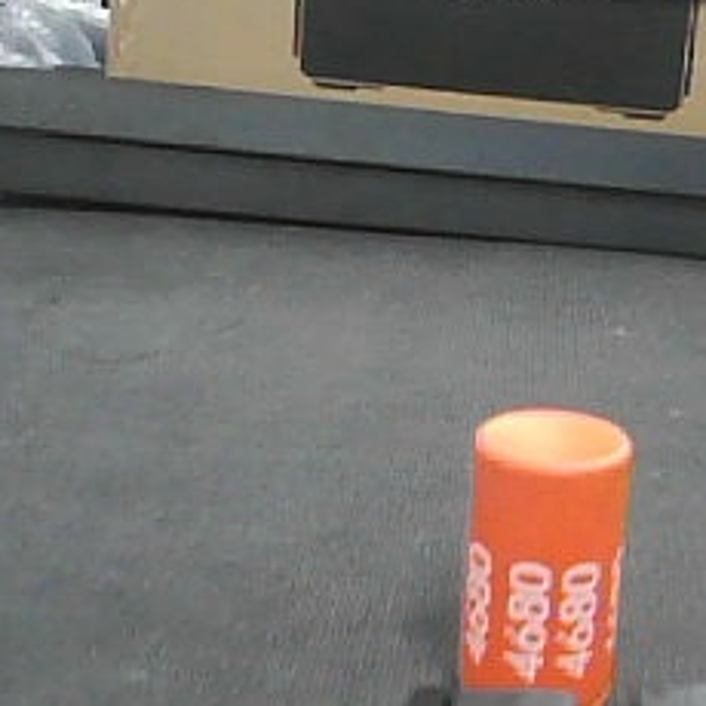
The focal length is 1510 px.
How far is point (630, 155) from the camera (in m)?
0.905
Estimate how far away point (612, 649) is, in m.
0.441
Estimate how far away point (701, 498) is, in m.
0.597
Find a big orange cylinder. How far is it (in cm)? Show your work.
Location: (554, 468)
Opposite edges: (466, 553), (622, 565)
Apparent span = √((622 - 466)² + (565 - 553)²) = 156 px
Real span ≈ 4.4 cm
Distance = focal length · real span / apparent span = 1510 · 4.4 / 156 = 42.6 cm
